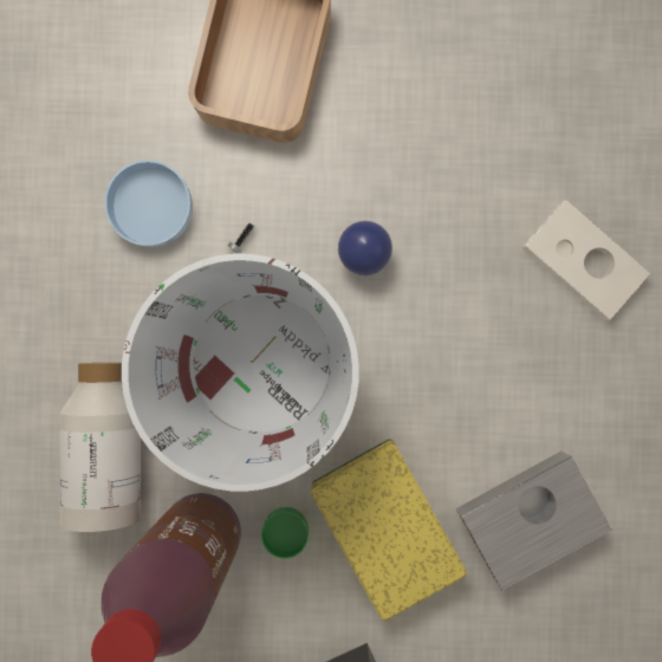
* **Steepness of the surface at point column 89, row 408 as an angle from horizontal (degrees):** 33
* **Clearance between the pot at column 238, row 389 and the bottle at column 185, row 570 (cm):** 3.7
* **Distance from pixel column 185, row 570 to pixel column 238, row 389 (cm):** 16.3
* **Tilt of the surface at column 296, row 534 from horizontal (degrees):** 0
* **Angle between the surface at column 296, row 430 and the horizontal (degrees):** 79
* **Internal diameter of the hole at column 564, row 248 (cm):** 1.3
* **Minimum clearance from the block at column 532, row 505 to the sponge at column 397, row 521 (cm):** 1.5
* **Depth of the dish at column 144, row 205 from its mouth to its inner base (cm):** 1.3
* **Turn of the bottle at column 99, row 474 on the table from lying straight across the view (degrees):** 90
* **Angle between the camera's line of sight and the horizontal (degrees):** 90
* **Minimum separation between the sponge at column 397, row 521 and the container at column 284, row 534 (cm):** 1.6
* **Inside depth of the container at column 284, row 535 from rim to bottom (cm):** 1.1
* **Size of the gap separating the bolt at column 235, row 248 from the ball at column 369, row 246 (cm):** 6.5
